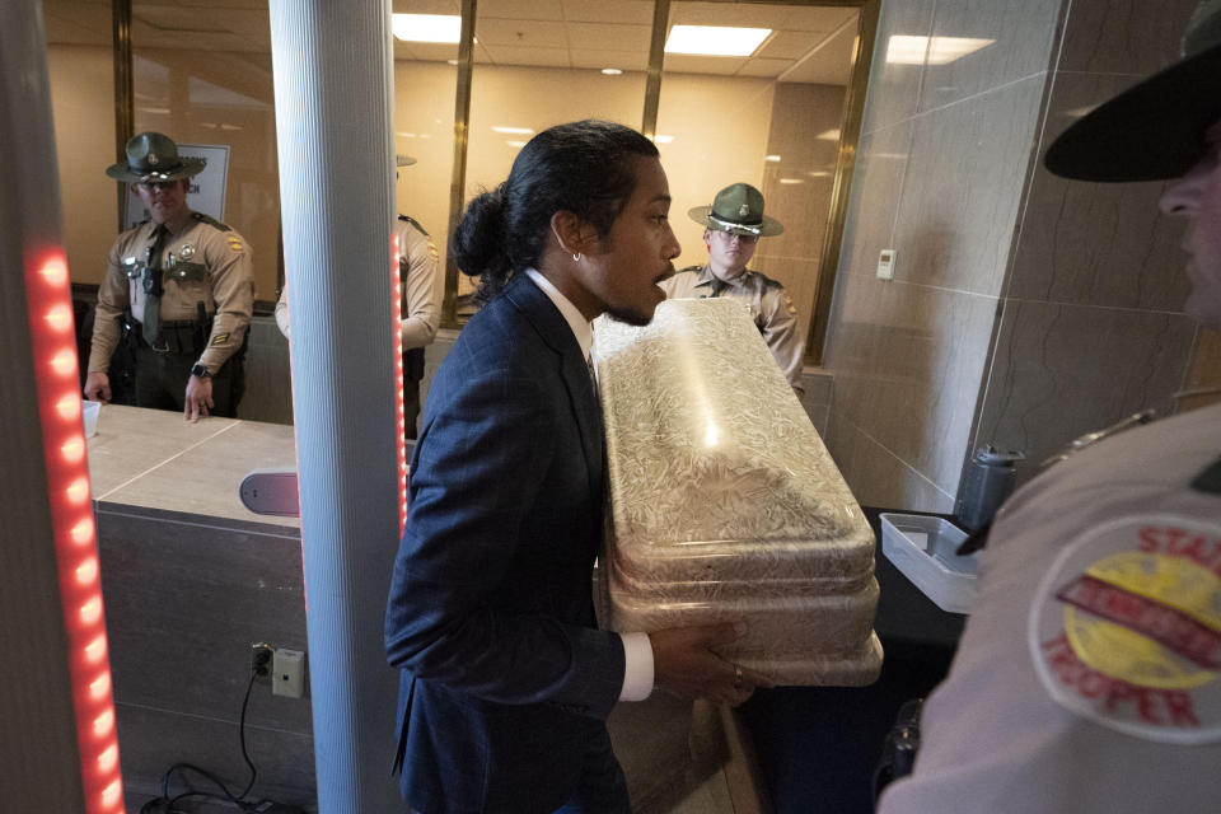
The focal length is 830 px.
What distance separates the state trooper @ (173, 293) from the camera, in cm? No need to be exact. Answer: approximately 292 cm
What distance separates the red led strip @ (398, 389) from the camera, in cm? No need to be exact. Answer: approximately 147 cm
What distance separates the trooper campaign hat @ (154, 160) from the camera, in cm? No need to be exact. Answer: approximately 289 cm
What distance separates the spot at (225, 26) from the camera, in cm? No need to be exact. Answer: approximately 406 cm
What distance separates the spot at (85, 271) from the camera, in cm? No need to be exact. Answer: approximately 430 cm
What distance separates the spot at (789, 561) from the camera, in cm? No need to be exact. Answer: approximately 112 cm
